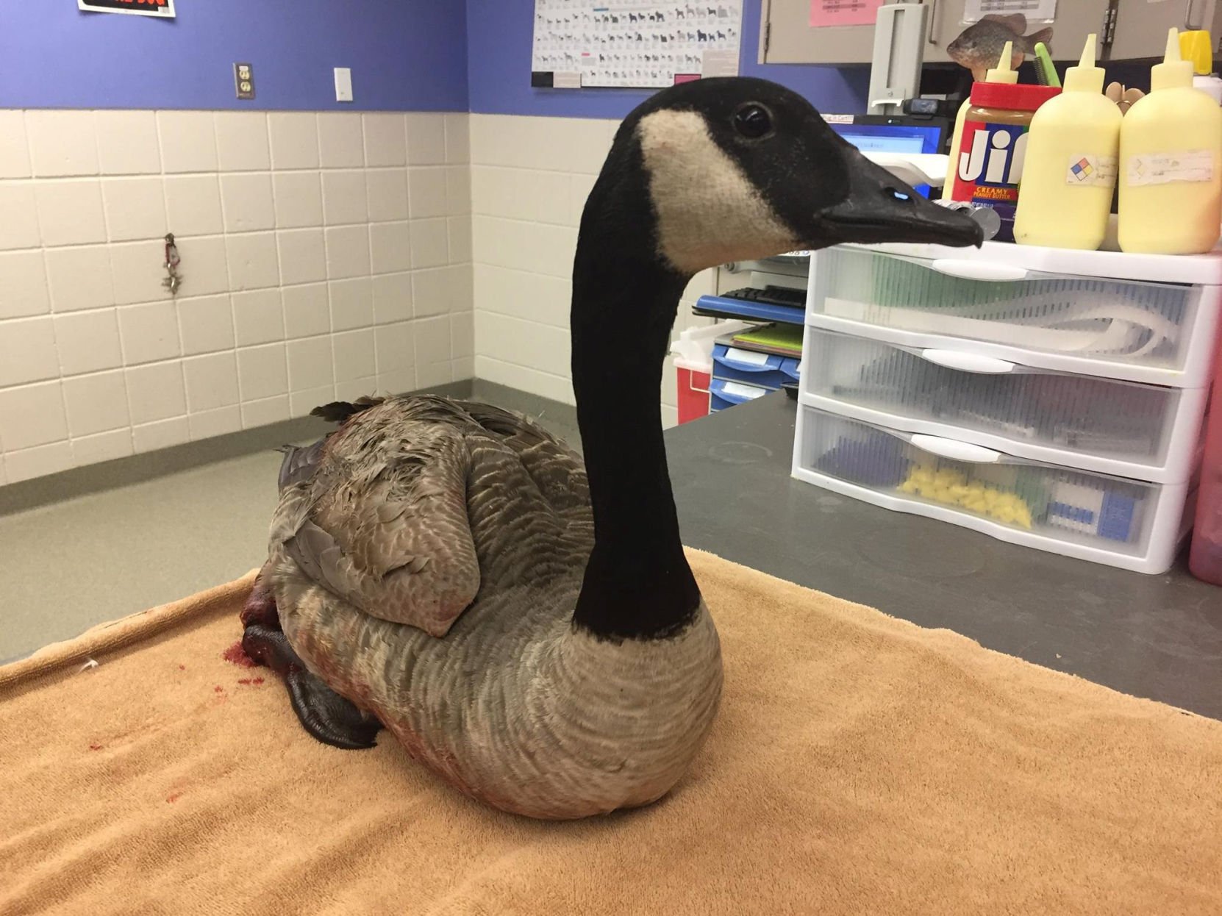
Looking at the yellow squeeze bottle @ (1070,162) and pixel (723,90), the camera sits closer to pixel (723,90).
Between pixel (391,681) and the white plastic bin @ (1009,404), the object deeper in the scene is the white plastic bin @ (1009,404).
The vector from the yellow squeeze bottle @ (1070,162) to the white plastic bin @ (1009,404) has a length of 221 mm.
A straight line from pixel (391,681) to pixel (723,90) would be 465 mm long.
